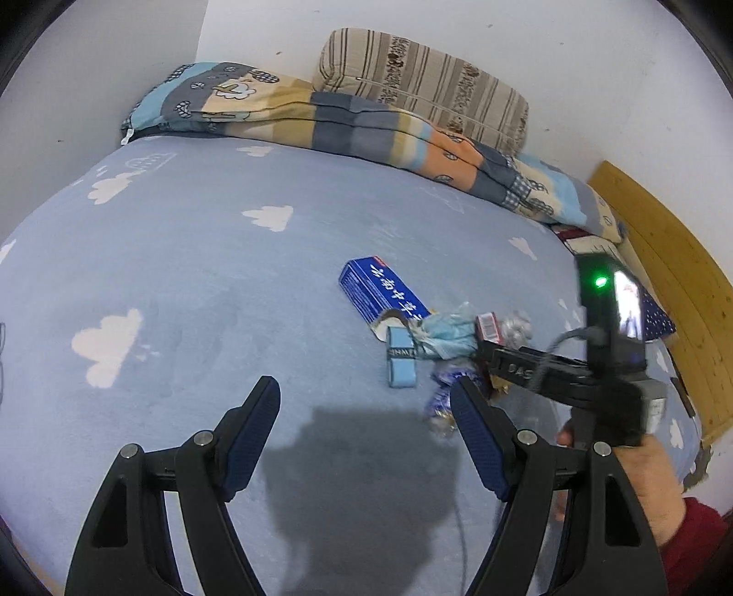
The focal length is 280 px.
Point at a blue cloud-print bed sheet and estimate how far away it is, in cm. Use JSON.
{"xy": [206, 275], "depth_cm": 28.9}
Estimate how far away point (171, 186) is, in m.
0.396
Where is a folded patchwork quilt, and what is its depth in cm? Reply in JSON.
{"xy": [367, 124], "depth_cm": 63.3}
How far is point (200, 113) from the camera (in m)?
0.503
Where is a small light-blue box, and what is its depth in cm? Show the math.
Location: (401, 358)
Edge pixels: (398, 326), (403, 388)
Size in the image = √((403 - 398)² + (388 - 326)²) = 62 px
Actual size ≈ 6.4 cm
Distance = focal length · actual size / size in the image = 280 · 6.4 / 62 = 28.9 cm
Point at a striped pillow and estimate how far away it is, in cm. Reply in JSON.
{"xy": [426, 78], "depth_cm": 69.2}
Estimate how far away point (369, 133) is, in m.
0.639
